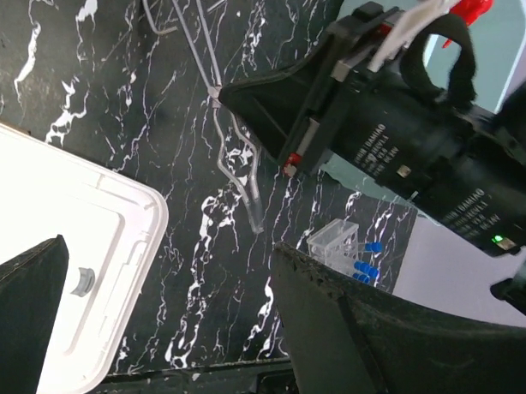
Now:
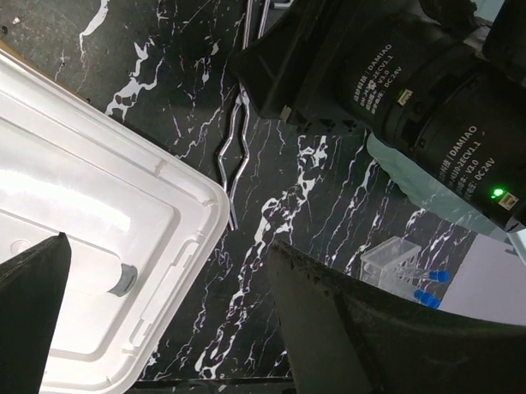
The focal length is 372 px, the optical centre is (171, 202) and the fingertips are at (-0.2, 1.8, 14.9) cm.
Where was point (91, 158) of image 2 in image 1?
[37, 179]
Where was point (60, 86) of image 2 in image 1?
[3, 125]
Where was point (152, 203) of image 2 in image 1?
[97, 211]
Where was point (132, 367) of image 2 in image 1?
[103, 361]
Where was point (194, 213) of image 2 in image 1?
[137, 217]
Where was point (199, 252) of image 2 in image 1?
[147, 250]
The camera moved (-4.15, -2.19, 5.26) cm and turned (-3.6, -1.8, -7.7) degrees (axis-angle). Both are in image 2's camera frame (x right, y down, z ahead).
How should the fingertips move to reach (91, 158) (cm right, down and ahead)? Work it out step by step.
Same point in image 1: (37, 179)
Lens distortion: small
Without the rotation = (37, 179) rotated by (3.6, 1.8, 7.7) degrees = (55, 139)
Parallax in x = 55 - 91 = -36 px
Pixels from centre = 55 - 171 = -116 px
Depth = (focal length * move right - pixels from centre * move ahead) / parallax = (372 * (-4.15) - (-116) * 5.26) / (-36) = (-1543.8 - (-610.16)) / (-36) = -933.64 / (-36) = 25.9 cm
Right of the camera = (x - centre x) * depth / focal length = (91 - 171) * 25.9 / 372 = -5.6 cm
Down from the camera = (y - centre y) * depth / focal length = (158 - 202) * 25.9 / 372 = -3.1 cm
From the fingertips = (right, down, depth) - fingertips = (-5.6, -3.1, 25.9) - (-0.2, 1.8, 14.9) = (-5.4, -4.9, 11.0) cm
Would the fingertips close on that exact spot? no
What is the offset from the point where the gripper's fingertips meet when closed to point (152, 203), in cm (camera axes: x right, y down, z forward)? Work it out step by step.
Same point in image 1: (97, 211)
Lens distortion: small
Without the rotation = (97, 211) rotated by (3.6, 1.8, 7.7) degrees = (110, 179)
Parallax in x = 110 - 152 = -42 px
Pixels from centre = 110 - 171 = -61 px
Depth = (focal length * move right - pixels from centre * move ahead) / parallax = (372 * (-4.15) - (-61) * 5.26) / (-42) = (-1543.8 - (-320.86)) / (-42) = -1222.94 / (-42) = 29.1 cm
Right of the camera = (x - centre x) * depth / focal length = (152 - 171) * 29.1 / 372 = -1.5 cm
Down from the camera = (y - centre y) * depth / focal length = (203 - 202) * 29.1 / 372 = 0.1 cm
From the fingertips = (right, down, depth) - fingertips = (-1.5, 0.1, 29.1) - (-0.2, 1.8, 14.9) = (-1.3, -1.7, 14.2) cm
Would the fingertips close on that exact spot? no
